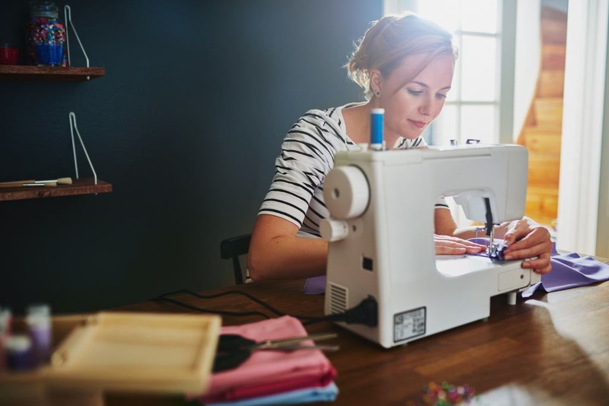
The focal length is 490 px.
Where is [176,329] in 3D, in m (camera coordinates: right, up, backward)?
(-0.16, -0.16, -0.63)

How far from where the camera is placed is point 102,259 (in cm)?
211

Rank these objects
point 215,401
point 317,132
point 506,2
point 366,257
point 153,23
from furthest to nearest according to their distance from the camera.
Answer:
point 506,2 → point 153,23 → point 317,132 → point 366,257 → point 215,401

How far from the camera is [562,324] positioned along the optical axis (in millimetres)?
1010

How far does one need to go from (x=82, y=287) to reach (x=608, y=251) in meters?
2.90

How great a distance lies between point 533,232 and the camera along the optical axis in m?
1.16

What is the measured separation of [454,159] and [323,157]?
0.58m

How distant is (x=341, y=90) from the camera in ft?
8.75

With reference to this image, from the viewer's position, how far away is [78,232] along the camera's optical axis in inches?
80.2

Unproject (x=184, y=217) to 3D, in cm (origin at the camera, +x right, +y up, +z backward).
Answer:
(-56, -7, -227)

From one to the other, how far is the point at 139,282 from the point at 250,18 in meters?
1.32

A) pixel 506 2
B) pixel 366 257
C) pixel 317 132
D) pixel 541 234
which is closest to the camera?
pixel 366 257

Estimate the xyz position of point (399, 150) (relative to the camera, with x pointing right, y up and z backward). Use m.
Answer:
(0.18, 0.10, -0.94)

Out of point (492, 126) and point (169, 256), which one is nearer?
point (169, 256)

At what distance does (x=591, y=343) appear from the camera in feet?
3.01

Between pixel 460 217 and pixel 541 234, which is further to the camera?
pixel 460 217

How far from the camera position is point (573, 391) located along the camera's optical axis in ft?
2.48

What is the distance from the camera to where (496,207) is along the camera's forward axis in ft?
3.60

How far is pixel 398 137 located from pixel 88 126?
1245 millimetres

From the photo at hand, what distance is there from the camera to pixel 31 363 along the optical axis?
0.54 metres

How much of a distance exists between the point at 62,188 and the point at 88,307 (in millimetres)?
649

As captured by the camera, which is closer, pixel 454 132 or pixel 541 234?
pixel 541 234

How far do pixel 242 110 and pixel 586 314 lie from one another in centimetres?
171
